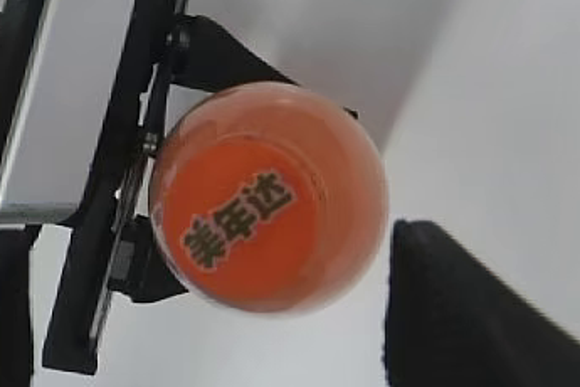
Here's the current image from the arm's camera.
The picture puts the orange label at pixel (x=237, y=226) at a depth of 14.9 centimeters.
